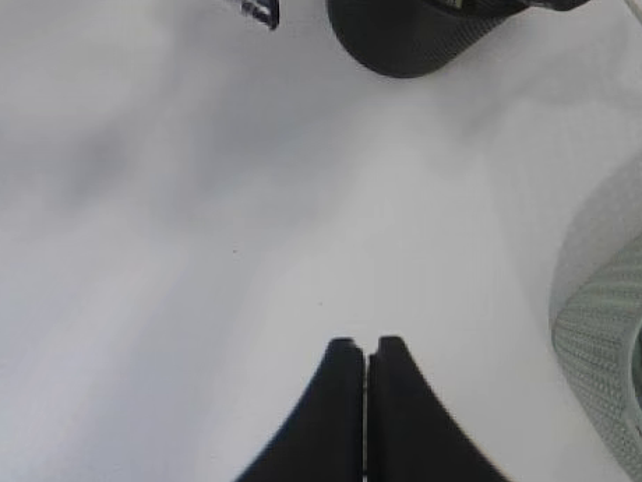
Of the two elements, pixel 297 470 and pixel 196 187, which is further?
pixel 196 187

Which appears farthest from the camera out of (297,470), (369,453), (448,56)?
(448,56)

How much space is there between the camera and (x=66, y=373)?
33.1 centimetres

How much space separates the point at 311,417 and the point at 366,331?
26.4 cm

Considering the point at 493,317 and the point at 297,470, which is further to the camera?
the point at 493,317

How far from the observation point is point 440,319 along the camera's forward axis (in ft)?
1.17

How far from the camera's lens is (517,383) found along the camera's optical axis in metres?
0.36

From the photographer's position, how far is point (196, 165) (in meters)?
0.34

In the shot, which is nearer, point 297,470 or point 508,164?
point 297,470

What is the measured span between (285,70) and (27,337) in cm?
17.6

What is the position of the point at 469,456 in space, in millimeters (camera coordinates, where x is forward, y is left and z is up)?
(81, -17, -25)

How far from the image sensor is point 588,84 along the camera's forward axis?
0.37 meters

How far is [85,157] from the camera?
334 millimetres

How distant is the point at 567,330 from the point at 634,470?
0.07m

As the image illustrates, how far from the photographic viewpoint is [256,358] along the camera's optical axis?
344 millimetres

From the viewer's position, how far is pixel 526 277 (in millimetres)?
365

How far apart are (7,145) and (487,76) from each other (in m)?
0.24

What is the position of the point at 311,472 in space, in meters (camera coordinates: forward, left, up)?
(0.078, 0.001, -0.026)

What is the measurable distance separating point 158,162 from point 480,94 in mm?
172

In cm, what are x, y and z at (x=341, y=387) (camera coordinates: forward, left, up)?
(9.7, -0.3, -2.1)

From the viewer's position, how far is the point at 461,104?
0.36 m

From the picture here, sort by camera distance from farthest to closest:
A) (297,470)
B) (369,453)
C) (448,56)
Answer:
(448,56) → (369,453) → (297,470)

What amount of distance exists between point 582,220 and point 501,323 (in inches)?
2.92
